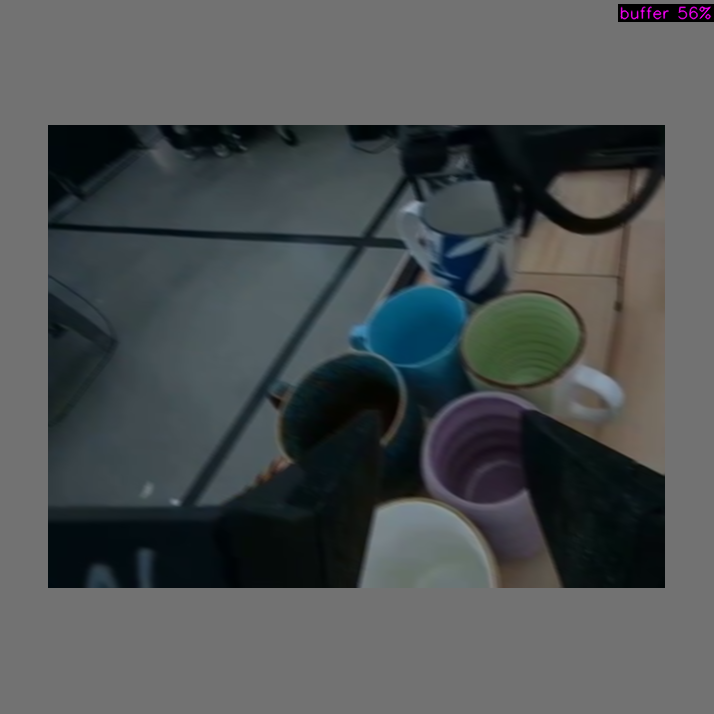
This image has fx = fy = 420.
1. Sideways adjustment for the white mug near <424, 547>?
left by 0.008 m
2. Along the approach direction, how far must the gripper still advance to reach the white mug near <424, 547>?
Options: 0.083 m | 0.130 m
0.083 m
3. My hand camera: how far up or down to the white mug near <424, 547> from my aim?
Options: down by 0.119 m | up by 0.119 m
down by 0.119 m
